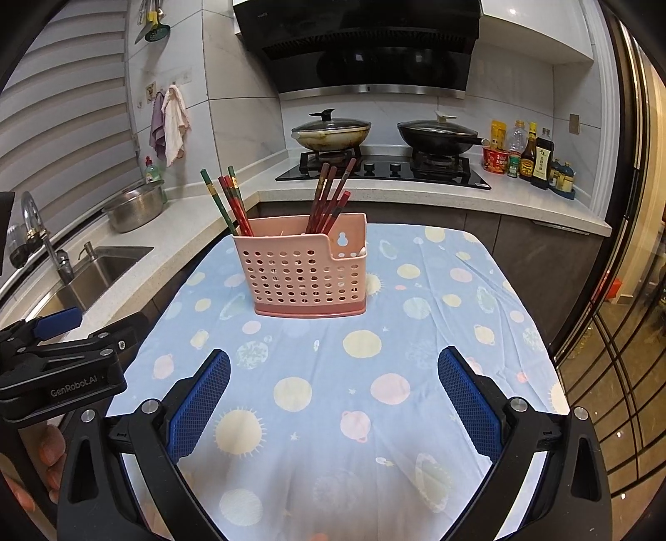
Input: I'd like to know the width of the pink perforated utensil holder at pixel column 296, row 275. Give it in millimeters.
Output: About 177mm.
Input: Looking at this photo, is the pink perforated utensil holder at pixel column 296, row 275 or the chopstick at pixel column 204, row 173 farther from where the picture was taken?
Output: The pink perforated utensil holder.
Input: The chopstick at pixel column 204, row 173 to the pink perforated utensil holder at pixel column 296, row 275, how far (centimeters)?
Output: About 19.1cm.
